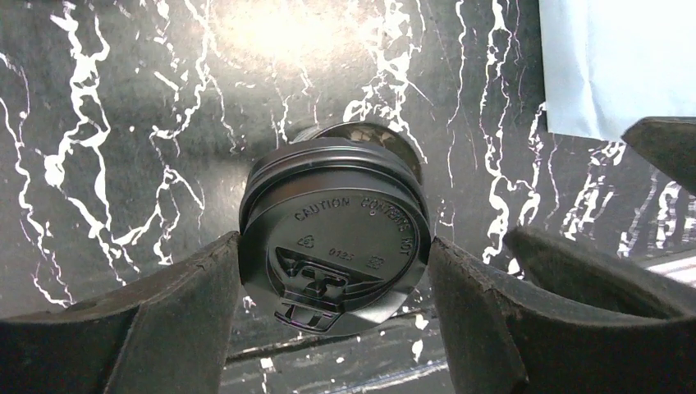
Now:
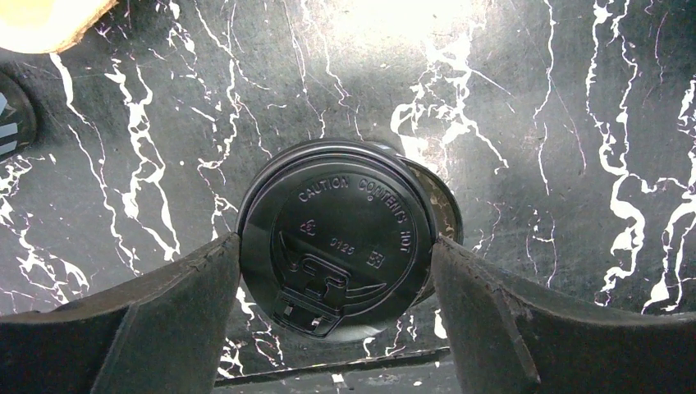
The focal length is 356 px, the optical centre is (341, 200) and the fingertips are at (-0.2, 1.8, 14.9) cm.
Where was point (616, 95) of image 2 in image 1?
[497, 117]
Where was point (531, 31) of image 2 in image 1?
[449, 60]
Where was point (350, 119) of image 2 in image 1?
[310, 107]
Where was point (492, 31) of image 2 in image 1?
[424, 55]
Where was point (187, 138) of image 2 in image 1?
[143, 103]
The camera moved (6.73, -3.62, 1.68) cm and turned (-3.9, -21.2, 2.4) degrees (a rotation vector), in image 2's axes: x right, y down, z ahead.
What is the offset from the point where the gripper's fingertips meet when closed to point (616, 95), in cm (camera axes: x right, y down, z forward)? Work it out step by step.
In image 1: (497, 117)
Lens distortion: small
Without the rotation = (497, 117) rotated by (3.9, 21.2, -2.4) degrees = (696, 50)
Shift in x = 696 − 616 = 80 px
Pixels from centre = 696 − 341 = 355 px
Depth = (focal length × move right − pixels from centre × move ahead) ÷ shift = (356 × 6.73 − 355 × 1.68) ÷ 80 = (2395.88 − 596.4) ÷ 80 = 1799.48 ÷ 80 = 22.5 cm
Right of the camera ≈ 17.7 cm
Down from the camera ≈ -6.7 cm
Offset = (right, down, depth) − fingertips = (17.7, -6.7, 22.5) − (-0.2, 1.8, 14.9) = (17.9, -8.5, 7.6) cm
Between the fingers? no
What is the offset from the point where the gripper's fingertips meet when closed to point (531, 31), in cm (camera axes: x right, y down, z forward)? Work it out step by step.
In image 1: (449, 60)
Lens distortion: small
Without the rotation = (449, 60) rotated by (3.9, 21.2, -2.4) degrees = (619, -12)
Shift in x = 619 − 531 = 88 px
Pixels from centre = 619 − 341 = 278 px
Depth = (focal length × move right − pixels from centre × move ahead) ÷ shift = (356 × 6.73 − 278 × 1.68) ÷ 88 = (2395.88 − 467.04) ÷ 88 = 1928.84 ÷ 88 = 21.9 cm
Right of the camera ≈ 11.8 cm
Down from the camera ≈ -10.5 cm
Offset = (right, down, depth) − fingertips = (11.8, -10.5, 21.9) − (-0.2, 1.8, 14.9) = (12.0, -12.3, 7.0) cm
Between the fingers? no
